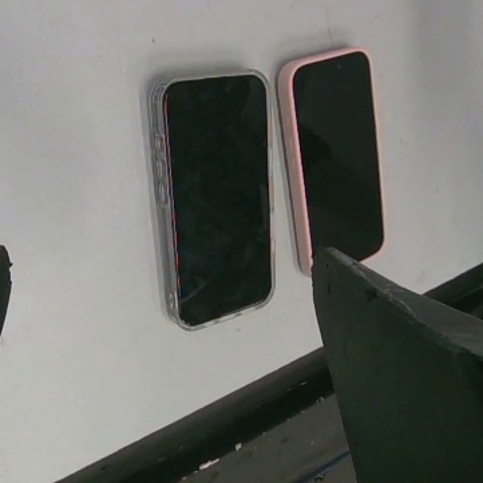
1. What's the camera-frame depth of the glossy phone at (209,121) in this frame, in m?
Seen from the camera, the glossy phone at (209,121) lies at a depth of 0.296m.
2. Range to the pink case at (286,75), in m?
The z-distance from the camera to the pink case at (286,75) is 0.318m.
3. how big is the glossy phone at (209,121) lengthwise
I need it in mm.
The span of the glossy phone at (209,121) along its longest direction is 147mm.
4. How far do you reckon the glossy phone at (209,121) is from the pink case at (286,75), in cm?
The estimated distance from the pink case at (286,75) to the glossy phone at (209,121) is 6.3cm.
